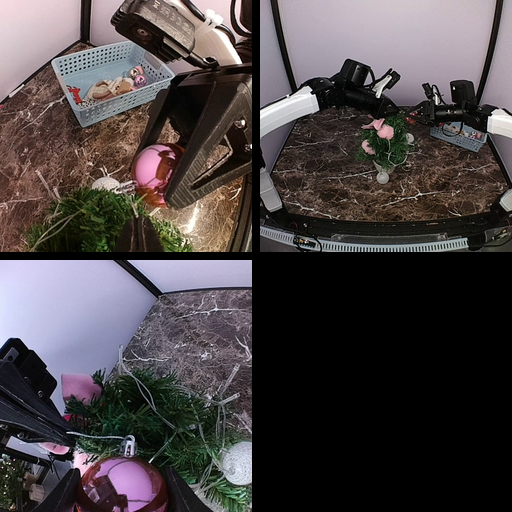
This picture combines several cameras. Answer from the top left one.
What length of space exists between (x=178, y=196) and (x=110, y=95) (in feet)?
1.381

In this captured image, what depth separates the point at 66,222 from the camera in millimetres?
131

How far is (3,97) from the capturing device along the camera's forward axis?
50.4cm

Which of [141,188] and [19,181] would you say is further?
[19,181]

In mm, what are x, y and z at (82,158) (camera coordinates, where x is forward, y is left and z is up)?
(422, 100, -76)

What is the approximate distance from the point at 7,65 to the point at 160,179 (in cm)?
55.3

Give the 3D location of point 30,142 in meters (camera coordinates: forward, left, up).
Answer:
(0.424, 0.236, -0.042)

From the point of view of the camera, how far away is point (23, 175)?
37.6 cm

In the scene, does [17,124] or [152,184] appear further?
[17,124]

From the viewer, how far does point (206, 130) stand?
0.099m

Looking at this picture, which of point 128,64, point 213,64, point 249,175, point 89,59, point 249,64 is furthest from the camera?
point 128,64

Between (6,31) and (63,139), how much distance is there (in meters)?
0.339

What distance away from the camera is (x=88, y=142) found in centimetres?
44.7

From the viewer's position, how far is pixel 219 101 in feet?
0.323

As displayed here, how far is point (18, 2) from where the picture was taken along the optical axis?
37.6 centimetres

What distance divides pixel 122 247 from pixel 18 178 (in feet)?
1.307

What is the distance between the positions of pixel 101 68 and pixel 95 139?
263mm

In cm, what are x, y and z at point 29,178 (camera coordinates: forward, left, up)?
(37.5, 21.8, -11.8)

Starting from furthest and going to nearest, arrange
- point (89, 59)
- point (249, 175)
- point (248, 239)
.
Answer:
1. point (89, 59)
2. point (249, 175)
3. point (248, 239)

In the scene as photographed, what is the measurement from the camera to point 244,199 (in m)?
0.401

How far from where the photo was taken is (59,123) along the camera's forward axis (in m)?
0.467

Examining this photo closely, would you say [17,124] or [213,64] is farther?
[17,124]

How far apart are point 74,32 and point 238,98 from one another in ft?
2.429
